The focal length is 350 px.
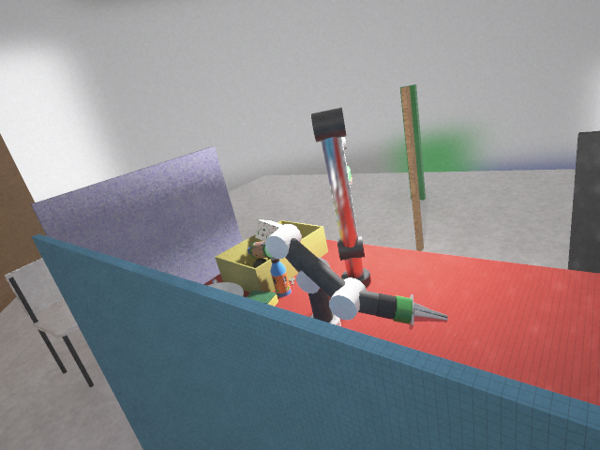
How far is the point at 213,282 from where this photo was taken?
143.1cm

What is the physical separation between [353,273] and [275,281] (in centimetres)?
27.6

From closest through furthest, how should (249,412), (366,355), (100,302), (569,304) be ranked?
(366,355) < (249,412) < (100,302) < (569,304)

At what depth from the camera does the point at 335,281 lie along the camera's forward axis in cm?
87.2

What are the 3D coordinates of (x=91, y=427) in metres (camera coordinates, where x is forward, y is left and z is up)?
(2.067, 1.228, -1.195)

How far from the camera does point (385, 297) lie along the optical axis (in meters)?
0.845

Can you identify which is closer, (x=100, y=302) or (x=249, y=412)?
(x=249, y=412)

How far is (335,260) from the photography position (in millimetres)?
1430

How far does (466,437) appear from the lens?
0.289 m

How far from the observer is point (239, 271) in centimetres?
131.7

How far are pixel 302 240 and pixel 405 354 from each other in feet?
3.558

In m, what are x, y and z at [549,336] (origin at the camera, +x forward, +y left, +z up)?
(0.845, -0.601, -0.267)

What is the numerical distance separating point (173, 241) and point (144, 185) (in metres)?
0.307

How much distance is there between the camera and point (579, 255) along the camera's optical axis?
6.121 feet

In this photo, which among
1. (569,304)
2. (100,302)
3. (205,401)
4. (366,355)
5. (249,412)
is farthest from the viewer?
(569,304)

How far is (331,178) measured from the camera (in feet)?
3.358

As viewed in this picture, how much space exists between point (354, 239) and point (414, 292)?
0.253 m

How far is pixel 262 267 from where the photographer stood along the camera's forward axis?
125.5cm

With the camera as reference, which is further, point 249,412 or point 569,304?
point 569,304

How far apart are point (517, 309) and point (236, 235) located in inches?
57.60

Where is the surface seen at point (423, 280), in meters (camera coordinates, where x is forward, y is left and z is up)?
(1.167, -0.410, -0.185)

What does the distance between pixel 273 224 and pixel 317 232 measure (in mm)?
184
